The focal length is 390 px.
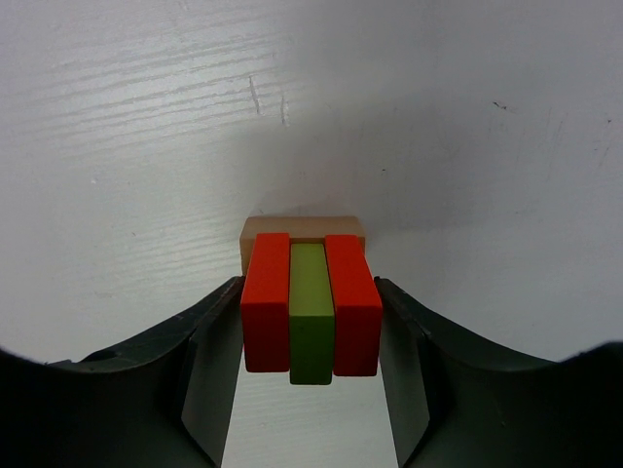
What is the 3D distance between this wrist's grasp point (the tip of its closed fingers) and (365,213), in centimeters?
4.5

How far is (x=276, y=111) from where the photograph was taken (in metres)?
0.15

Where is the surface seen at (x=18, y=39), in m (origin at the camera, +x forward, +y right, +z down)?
(0.142, -0.108, -0.072)

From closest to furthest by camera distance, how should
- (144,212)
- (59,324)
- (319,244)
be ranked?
(319,244), (144,212), (59,324)

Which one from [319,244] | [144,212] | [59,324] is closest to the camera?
[319,244]

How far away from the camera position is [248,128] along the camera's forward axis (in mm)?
156

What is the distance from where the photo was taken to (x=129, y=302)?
18.8 cm

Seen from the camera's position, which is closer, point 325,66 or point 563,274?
point 325,66

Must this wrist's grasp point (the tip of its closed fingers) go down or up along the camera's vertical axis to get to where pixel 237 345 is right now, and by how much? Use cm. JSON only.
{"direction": "down", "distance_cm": 1.8}

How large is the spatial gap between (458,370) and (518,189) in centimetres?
13.4

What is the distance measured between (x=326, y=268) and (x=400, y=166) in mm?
63

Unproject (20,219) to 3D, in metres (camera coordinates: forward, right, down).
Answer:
(0.170, -0.129, -0.006)

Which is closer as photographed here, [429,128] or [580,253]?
[429,128]

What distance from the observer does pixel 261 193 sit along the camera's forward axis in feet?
0.55

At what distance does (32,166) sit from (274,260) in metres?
0.12

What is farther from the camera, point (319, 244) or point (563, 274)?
point (563, 274)

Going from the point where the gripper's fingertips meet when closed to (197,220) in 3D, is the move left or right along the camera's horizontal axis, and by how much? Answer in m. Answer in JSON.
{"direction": "left", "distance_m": 0.050}

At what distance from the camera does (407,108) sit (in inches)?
6.08

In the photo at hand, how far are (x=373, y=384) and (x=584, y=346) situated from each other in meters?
0.12

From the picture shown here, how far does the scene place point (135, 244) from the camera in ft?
0.58

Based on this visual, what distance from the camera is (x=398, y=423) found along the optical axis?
104mm

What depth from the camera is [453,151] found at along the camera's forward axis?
161 mm

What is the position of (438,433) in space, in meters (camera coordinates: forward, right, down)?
(0.072, 0.025, 0.038)

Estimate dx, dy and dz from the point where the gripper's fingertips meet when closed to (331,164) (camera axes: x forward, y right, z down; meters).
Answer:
(0.014, 0.010, -0.050)

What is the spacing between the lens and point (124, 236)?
0.571ft

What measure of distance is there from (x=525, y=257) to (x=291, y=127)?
12.6 cm

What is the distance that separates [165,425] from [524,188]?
0.544ft
